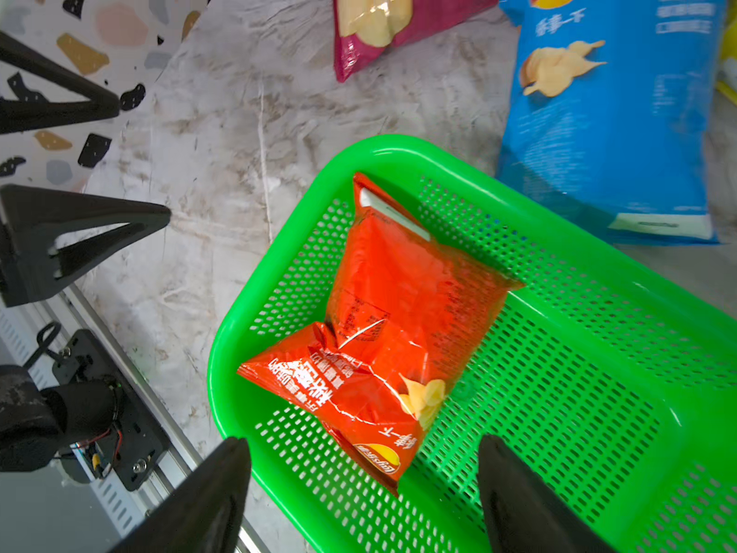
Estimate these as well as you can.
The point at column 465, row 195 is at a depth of 23 centimeters.
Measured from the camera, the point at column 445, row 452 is 29 centimeters away.
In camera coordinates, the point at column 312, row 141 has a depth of 37 centimeters.
